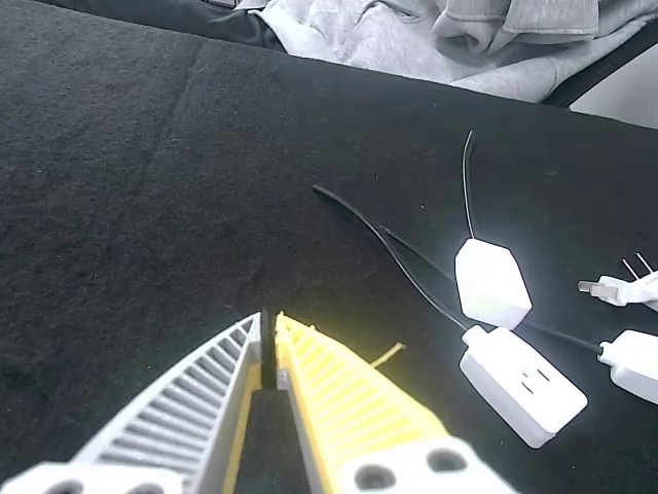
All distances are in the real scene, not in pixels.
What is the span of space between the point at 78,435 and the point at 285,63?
31.0 cm

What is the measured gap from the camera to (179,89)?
0.33m

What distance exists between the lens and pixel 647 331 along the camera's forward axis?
0.26 m

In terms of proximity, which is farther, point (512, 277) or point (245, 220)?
point (245, 220)

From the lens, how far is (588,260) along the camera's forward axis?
0.29 meters

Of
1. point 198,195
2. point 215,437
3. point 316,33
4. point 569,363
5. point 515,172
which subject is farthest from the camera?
point 316,33

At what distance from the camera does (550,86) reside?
537 millimetres

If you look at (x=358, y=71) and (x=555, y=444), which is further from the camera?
(x=358, y=71)

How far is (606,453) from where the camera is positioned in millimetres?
210

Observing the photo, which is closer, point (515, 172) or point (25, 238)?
point (25, 238)

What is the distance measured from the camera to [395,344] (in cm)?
22.7

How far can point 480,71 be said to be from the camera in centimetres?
54.9

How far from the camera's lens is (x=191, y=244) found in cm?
24.4

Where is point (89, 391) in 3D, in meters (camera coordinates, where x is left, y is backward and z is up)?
(0.091, -0.187, -0.060)

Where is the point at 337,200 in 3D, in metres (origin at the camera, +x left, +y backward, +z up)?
(-0.012, -0.285, 0.025)

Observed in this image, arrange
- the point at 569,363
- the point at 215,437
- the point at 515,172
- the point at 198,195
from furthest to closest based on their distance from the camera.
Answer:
1. the point at 515,172
2. the point at 198,195
3. the point at 569,363
4. the point at 215,437

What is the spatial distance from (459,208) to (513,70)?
312mm

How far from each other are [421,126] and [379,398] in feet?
0.98

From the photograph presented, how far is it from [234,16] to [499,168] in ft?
1.29

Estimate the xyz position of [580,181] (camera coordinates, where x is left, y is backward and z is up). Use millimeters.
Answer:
(-196, -352, 44)

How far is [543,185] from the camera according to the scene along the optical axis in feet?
1.11

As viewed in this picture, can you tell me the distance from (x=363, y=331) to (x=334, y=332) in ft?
0.05

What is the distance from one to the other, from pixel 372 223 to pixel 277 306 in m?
0.08
